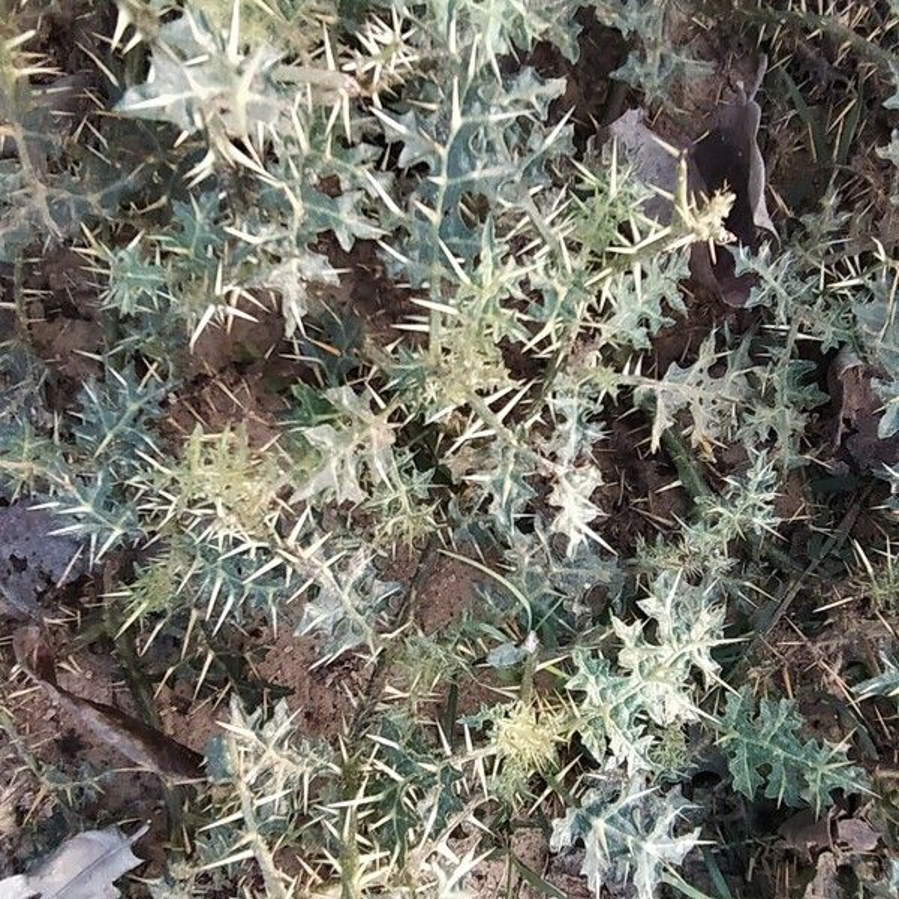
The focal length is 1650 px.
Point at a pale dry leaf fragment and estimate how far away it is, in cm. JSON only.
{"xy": [105, 715], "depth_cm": 52.2}
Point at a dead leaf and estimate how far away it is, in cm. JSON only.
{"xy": [742, 180], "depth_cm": 52.6}
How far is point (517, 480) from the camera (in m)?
0.49
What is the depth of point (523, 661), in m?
0.50
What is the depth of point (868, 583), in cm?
52.9
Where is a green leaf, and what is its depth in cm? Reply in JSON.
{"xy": [782, 755], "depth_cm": 50.0}
